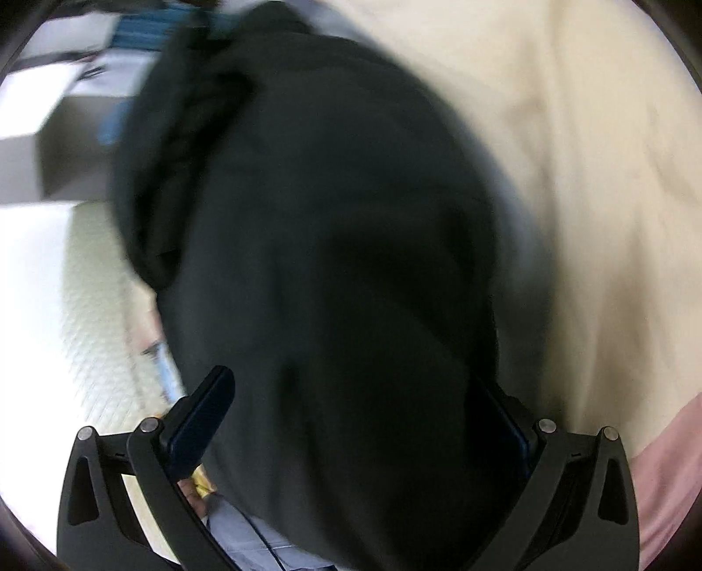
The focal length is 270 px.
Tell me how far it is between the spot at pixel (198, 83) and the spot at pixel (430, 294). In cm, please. 23.3
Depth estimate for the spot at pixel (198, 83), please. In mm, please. 147
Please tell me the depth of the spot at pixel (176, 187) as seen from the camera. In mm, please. 227
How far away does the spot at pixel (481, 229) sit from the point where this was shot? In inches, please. 3.6
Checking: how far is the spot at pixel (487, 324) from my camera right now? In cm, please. 9.2
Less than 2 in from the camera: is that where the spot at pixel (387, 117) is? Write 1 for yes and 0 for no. 0
